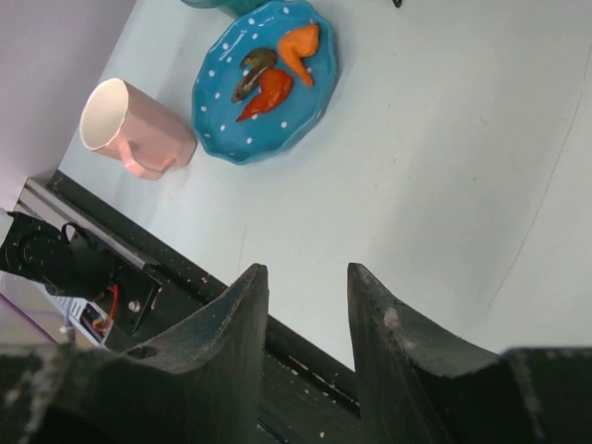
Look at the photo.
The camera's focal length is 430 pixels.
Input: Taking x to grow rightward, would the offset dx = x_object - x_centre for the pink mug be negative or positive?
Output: negative
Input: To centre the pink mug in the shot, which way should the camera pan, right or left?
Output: left
